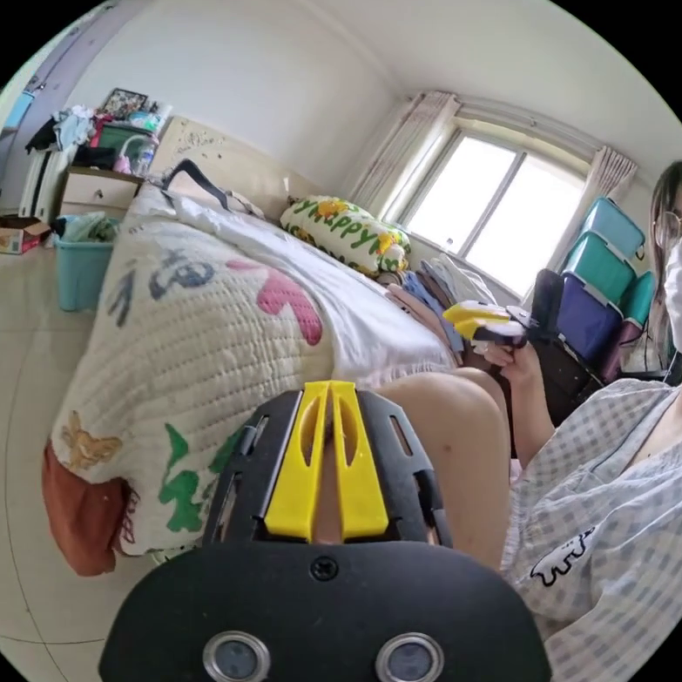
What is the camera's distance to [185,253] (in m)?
0.21

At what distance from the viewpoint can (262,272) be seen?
0.760 ft

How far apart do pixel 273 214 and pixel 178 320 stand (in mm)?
2746

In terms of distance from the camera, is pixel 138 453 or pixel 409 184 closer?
pixel 138 453

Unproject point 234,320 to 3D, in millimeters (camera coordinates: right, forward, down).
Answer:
(-77, 169, -17)

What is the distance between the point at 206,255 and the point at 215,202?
5.966 ft

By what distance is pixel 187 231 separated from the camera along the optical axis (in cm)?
32.0

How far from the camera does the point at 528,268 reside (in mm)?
1839

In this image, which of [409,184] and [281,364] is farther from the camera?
[409,184]

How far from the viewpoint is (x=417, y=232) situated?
2.56 meters

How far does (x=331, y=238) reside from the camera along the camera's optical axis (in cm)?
198.1

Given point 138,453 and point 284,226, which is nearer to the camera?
point 138,453

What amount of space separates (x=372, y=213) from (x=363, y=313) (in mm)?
2546

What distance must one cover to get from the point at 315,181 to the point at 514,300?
2.46 metres

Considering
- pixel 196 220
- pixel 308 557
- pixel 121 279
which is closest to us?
pixel 308 557

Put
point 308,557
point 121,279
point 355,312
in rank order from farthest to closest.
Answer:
point 355,312, point 121,279, point 308,557

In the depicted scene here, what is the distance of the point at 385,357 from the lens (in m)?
0.31

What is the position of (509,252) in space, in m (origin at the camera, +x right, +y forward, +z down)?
(1.585, 1.961, -0.890)

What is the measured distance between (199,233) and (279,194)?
2.53 meters

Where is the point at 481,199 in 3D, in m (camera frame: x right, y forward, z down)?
(1.459, 2.129, -1.528)

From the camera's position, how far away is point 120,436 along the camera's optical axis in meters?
0.14

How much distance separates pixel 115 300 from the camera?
154 millimetres

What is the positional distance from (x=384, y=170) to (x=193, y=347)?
119.93 inches
